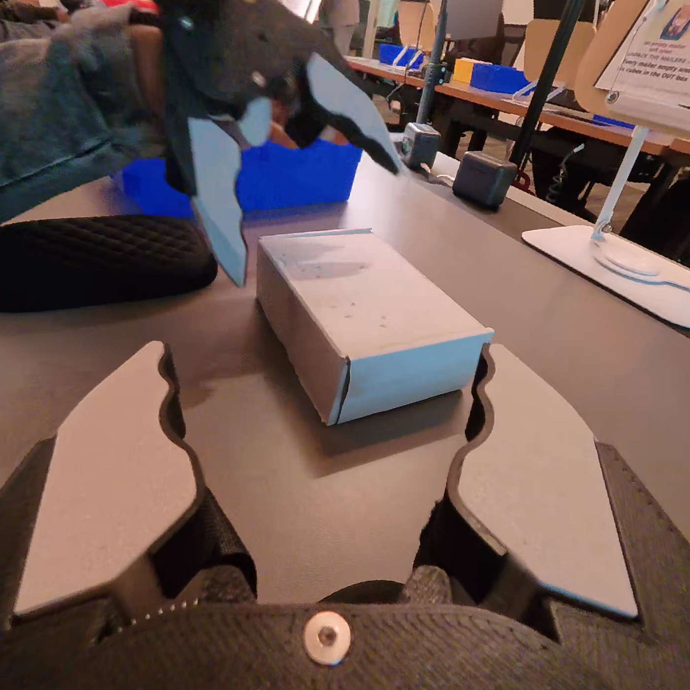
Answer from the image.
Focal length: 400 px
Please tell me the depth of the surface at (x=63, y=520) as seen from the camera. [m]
0.06
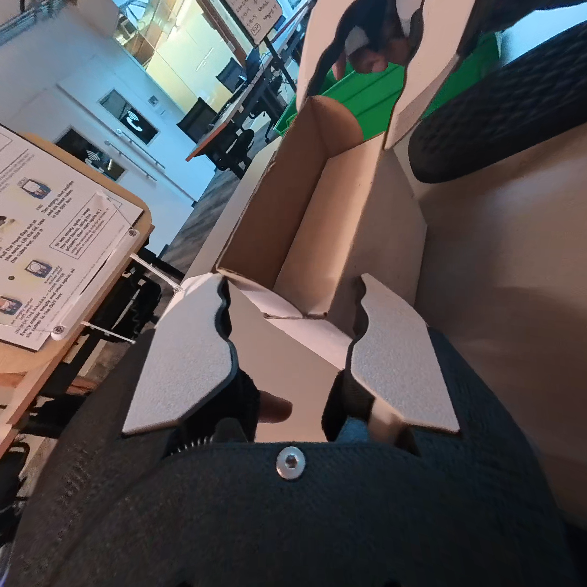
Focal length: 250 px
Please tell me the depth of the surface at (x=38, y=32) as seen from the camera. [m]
3.45
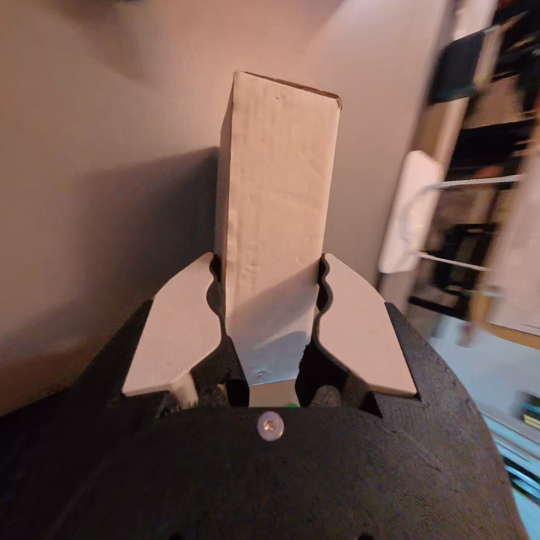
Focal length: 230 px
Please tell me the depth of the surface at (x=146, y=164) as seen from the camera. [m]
0.17
